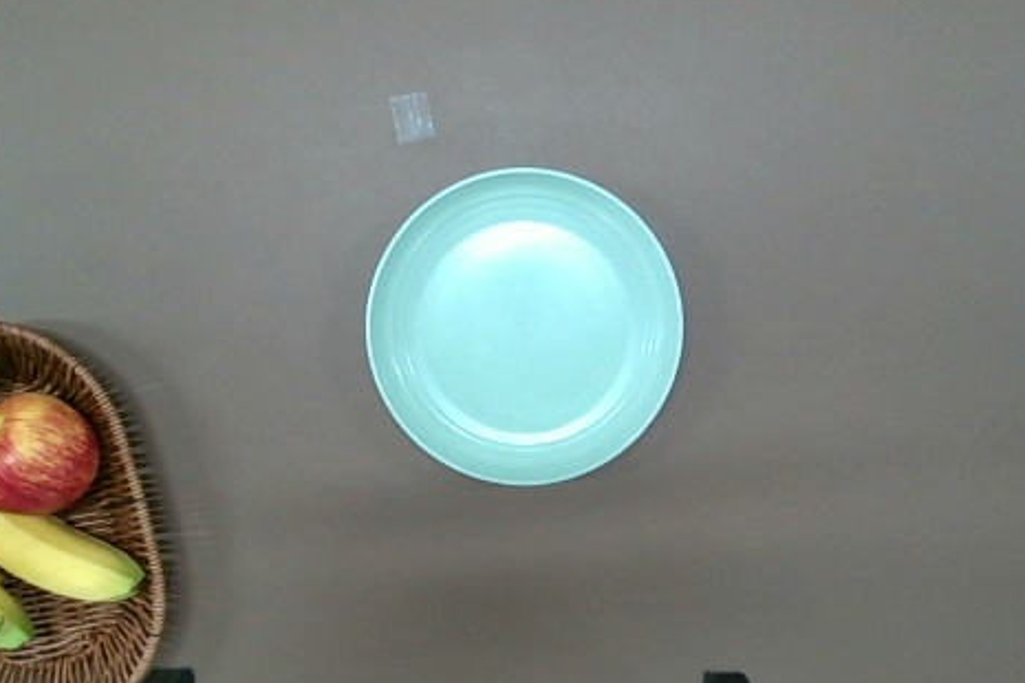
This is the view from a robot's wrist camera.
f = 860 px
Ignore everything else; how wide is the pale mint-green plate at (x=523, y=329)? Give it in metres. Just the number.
0.199

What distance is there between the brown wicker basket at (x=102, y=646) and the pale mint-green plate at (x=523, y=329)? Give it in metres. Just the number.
0.356

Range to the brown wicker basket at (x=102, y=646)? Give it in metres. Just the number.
0.574

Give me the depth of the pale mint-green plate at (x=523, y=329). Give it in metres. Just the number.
0.553

